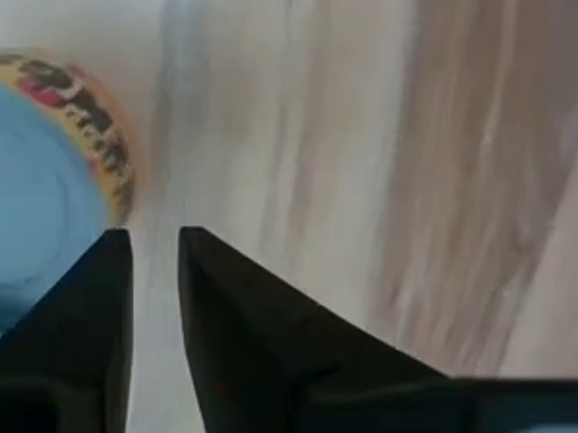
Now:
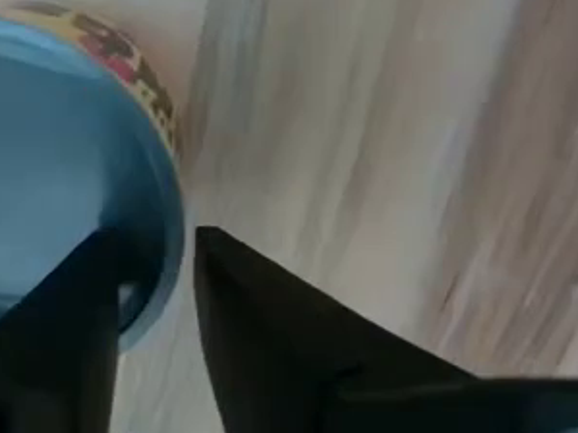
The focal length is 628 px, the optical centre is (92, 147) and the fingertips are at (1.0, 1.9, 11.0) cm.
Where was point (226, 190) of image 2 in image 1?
[192, 206]
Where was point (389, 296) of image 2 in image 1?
[342, 299]
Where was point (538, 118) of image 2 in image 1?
[445, 143]
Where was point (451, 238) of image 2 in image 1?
[387, 248]
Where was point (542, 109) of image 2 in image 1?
[446, 134]
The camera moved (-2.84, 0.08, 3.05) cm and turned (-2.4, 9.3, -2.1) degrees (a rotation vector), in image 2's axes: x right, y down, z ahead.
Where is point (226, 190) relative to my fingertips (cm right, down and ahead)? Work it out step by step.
Same point in image 1: (192, 206)
Lens distortion: small
With the camera's turn undone = (192, 206) rotated by (2.4, -9.3, 2.1) degrees = (87, 181)
Shift in x = 87 - 226 = -139 px
Pixels from centre = 87 - 92 = -5 px
Depth = (focal length * move right - pixels from centre * move ahead) / shift = (628 * (-2.84) - (-5) * 3.05) / (-139) = (-1783.52 - (-15.25)) / (-139) = -1768.27 / (-139) = 12.7 cm
Right of the camera = (x - centre x) * depth / focal length = (226 - 92) * 12.7 / 628 = 2.7 cm
Down from the camera = (y - centre y) * depth / focal length = (190 - 147) * 12.7 / 628 = 0.9 cm
From the fingertips = (right, down, depth) - fingertips = (2.7, 0.9, 12.7) - (1.0, 1.9, 11.0) = (1.7, -1.0, 1.7) cm
Between the fingers? no
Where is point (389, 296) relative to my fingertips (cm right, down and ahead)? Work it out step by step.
Same point in image 1: (342, 299)
Lens distortion: small
With the camera's turn undone = (342, 299) rotated by (2.4, -9.3, 2.1) degrees = (224, 272)
Shift in x = 224 - 389 = -165 px
Pixels from centre = 224 - 92 = 132 px
Depth = (focal length * move right - pixels from centre * move ahead) / shift = (628 * (-2.84) - 132 * 3.05) / (-165) = (-1783.52 - 402.6) / (-165) = -2186.12 / (-165) = 13.2 cm
Right of the camera = (x - centre x) * depth / focal length = (389 - 92) * 13.2 / 628 = 6.2 cm
Down from the camera = (y - centre y) * depth / focal length = (296 - 147) * 13.2 / 628 = 3.1 cm
From the fingertips = (right, down, depth) - fingertips = (6.2, 3.1, 13.2) - (1.0, 1.9, 11.0) = (5.2, 1.2, 2.2) cm
Between the fingers? no
